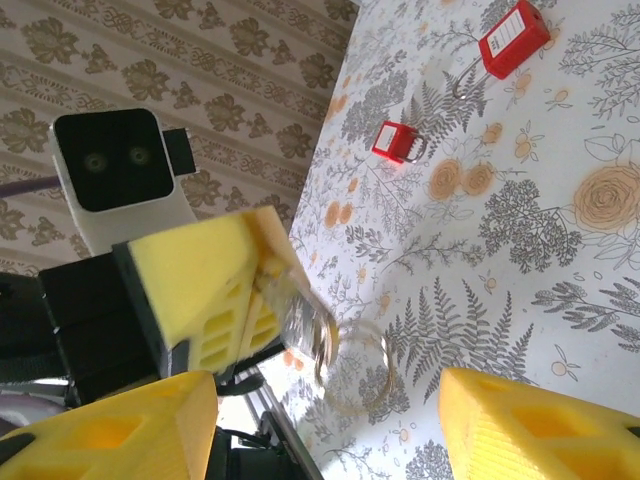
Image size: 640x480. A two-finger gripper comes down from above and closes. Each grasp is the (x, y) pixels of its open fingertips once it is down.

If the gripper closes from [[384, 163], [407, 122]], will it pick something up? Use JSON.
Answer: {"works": true}

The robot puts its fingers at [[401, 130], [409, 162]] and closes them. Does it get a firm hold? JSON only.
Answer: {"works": false, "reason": "finger_hits_object"}

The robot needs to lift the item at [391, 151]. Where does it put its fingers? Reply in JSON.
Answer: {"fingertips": [[390, 170], [414, 119]]}

